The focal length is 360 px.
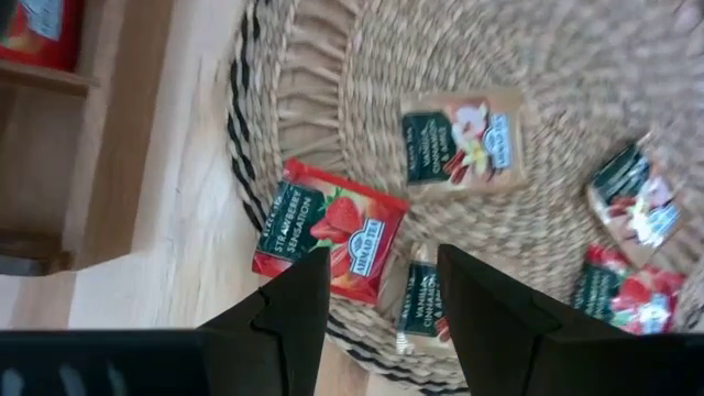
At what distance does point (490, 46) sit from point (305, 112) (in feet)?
0.401

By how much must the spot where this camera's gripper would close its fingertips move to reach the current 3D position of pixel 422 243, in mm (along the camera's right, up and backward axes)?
(31, -6, -106)

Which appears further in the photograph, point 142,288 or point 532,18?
point 532,18

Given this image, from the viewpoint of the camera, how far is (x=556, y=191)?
0.749ft

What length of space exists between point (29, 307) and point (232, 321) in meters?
0.199

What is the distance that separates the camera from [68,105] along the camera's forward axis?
0.599 ft

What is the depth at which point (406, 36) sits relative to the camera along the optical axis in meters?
0.213

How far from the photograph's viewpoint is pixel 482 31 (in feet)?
0.720

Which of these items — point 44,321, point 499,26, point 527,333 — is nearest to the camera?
point 527,333

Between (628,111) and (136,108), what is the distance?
296 mm

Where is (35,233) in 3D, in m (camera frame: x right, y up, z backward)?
(-0.157, -0.016, -0.173)

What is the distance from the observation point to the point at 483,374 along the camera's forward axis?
0.077m

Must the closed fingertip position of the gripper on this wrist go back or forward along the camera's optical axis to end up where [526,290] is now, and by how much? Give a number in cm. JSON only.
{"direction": "back", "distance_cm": 3.5}

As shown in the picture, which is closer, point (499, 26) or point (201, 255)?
point (201, 255)

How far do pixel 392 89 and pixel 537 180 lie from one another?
109mm

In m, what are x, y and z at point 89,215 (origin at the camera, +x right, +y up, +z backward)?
(-0.112, -0.005, -0.149)

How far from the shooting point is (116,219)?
0.172m

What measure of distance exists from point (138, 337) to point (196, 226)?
0.177 m

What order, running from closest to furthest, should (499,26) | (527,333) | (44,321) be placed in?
1. (527,333)
2. (44,321)
3. (499,26)

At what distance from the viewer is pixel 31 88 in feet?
0.587

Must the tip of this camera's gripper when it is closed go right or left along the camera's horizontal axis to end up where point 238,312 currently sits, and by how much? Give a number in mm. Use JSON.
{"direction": "left", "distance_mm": 32}

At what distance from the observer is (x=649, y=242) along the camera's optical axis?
232mm

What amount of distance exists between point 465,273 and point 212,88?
177 millimetres

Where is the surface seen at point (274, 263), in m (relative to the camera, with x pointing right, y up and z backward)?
(-0.044, -0.034, -0.197)

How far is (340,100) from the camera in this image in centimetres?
20.8

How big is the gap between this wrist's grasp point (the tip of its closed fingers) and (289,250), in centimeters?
9.9

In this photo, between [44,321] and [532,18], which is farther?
[532,18]
